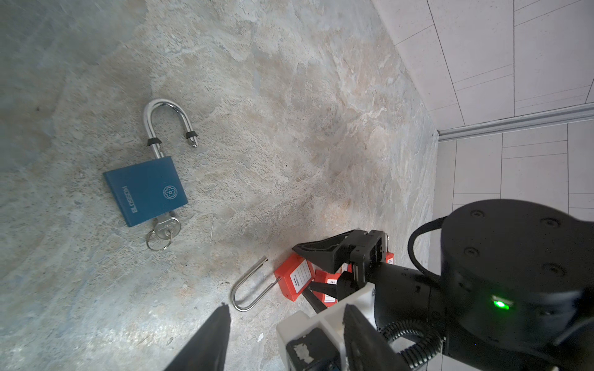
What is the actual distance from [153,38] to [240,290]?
0.23m

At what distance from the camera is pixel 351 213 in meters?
0.38

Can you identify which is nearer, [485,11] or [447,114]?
[485,11]

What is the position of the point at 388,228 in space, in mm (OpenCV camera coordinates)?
(239, 70, 488)

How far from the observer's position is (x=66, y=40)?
137 millimetres

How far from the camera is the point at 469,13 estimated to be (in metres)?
0.45

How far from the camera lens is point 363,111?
15.86 inches

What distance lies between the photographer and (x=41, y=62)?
0.13 metres

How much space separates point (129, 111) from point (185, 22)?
0.305 ft

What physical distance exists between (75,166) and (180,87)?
0.315ft

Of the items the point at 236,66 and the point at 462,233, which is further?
the point at 236,66

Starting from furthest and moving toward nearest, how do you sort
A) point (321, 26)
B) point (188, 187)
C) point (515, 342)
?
point (321, 26), point (188, 187), point (515, 342)

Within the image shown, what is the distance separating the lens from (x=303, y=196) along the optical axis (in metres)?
0.29

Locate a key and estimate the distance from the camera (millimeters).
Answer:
(165, 226), 169 millimeters

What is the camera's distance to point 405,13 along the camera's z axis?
46.7cm

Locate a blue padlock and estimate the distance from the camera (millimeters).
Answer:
[146, 191], 153 millimeters

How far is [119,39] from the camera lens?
15.5 cm

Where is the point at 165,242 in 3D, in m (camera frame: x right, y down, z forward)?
(-0.103, 0.036, 0.176)

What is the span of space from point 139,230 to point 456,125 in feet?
3.27
